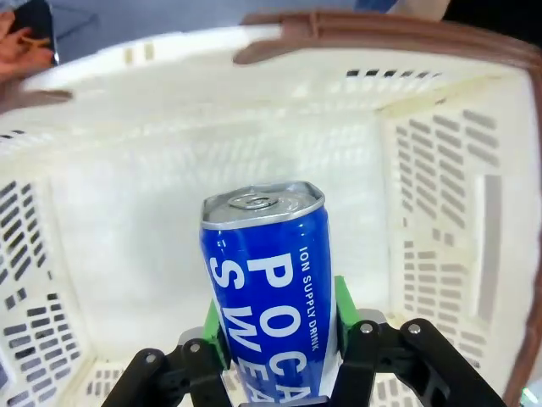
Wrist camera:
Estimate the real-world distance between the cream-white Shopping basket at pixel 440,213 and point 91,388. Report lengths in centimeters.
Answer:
Approximately 38.2 cm
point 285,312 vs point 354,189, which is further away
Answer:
Point 354,189
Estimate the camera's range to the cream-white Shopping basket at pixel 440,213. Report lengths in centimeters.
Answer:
Approximately 23.7 cm
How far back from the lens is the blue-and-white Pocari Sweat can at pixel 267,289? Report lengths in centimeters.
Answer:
Approximately 10.2 cm
